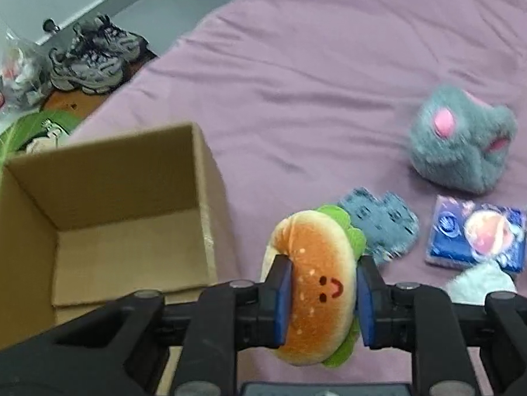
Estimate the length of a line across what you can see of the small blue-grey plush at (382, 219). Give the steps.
Physical size: about 5.9 cm
Edges: (365, 188), (402, 254)
Size in the image = sqrt((402 - 365)^2 + (254 - 188)^2) = 76 px
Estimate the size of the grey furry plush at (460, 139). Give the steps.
Physical size: about 7.2 cm
Edges: (443, 185), (477, 99)
Size in the image = sqrt((477 - 443)^2 + (185 - 99)^2) = 92 px
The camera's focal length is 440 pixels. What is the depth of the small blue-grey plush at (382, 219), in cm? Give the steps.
Distance from the camera = focal length * physical size / size in the image = 440 * 5.9 / 76 = 34.2 cm
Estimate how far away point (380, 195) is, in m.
0.346
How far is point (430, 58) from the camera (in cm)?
46.0
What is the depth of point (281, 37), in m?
0.473
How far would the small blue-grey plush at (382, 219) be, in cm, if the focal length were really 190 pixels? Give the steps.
Distance from the camera = focal length * physical size / size in the image = 190 * 5.9 / 76 = 14.8 cm
